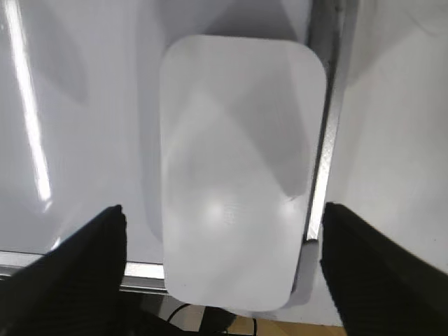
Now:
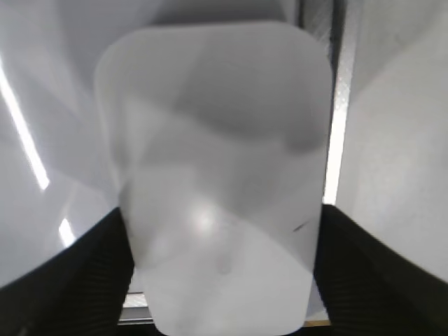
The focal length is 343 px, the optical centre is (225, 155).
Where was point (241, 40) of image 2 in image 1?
[266, 49]
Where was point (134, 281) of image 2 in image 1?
[146, 251]
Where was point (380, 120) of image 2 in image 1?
[365, 136]
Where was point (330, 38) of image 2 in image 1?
[328, 62]
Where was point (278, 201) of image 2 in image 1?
[278, 173]
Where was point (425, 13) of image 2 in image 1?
[402, 56]
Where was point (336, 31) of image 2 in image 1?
[334, 58]
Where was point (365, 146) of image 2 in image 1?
[352, 157]
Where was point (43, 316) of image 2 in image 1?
on the gripper
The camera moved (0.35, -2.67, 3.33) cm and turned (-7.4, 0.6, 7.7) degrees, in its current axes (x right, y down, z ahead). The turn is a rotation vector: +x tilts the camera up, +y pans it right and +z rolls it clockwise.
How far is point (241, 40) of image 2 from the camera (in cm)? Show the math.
Same point in image 1: (266, 49)
Lens distortion: small
With the camera's turn undone = (266, 49) rotated by (7.4, -0.6, -7.7) degrees = (246, -6)
Shift in y = -6 − 40 = -46 px
Pixels from centre = -6 − 155 = -161 px
Depth = (focal length × move down − pixels from centre × move ahead) / shift = (343 × (-2.67) − (-161) × 3.33) / (-46) = (-915.81 − (-536.13)) / (-46) = -379.68 / (-46) = 8.3 cm
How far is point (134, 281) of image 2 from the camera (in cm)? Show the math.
Same point in image 1: (146, 251)
Lens distortion: small
With the camera's turn undone = (146, 251) rotated by (7.4, -0.6, -7.7) degrees = (155, 215)
Shift in y = 215 − 281 = -66 px
Pixels from centre = 215 − 155 = 60 px
Depth = (focal length × move down − pixels from centre × move ahead) / shift = (343 × (-2.67) − 60 × 3.33) / (-66) = (-915.81 − 199.8) / (-66) = -1115.61 / (-66) = 16.9 cm
